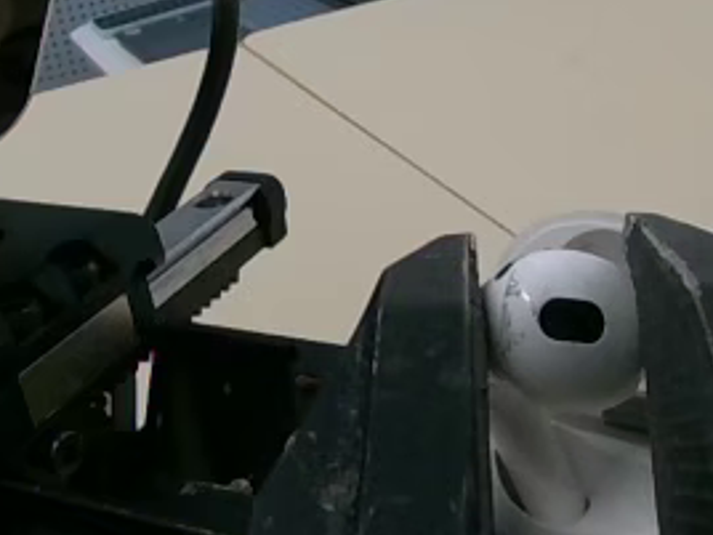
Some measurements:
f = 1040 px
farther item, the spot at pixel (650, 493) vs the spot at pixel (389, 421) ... the spot at pixel (650, 493)
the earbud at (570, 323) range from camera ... 9.4 cm
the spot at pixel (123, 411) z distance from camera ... 14.7 cm
